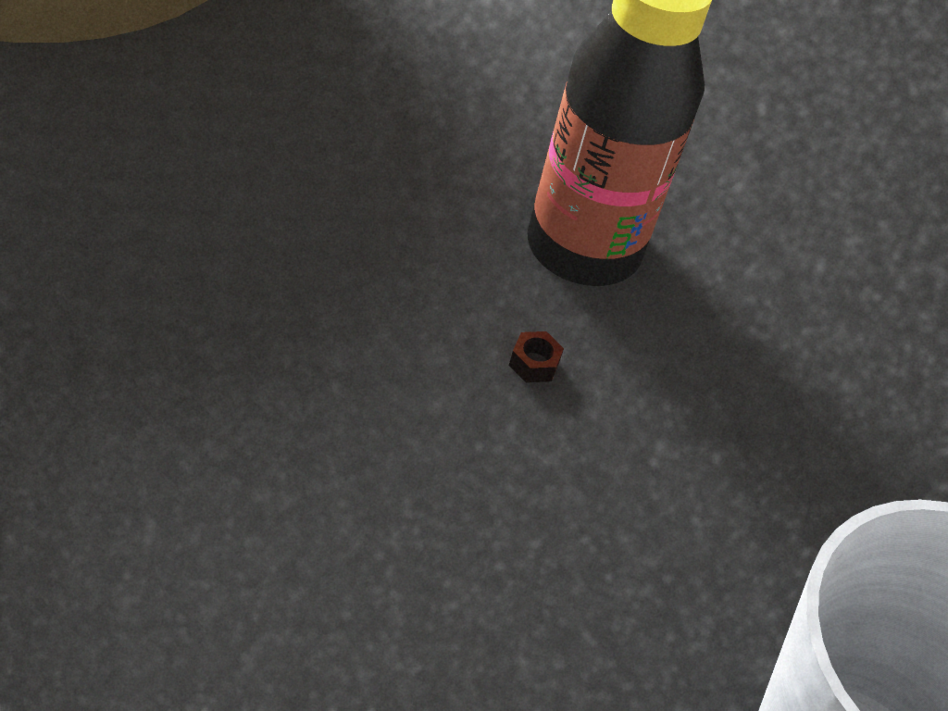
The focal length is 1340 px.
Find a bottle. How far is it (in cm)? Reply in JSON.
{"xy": [618, 140], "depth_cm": 44.6}
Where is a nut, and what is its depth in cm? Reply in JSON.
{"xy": [540, 347], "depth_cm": 47.3}
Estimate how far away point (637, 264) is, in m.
0.505
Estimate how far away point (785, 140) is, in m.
0.573
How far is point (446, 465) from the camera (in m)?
0.439
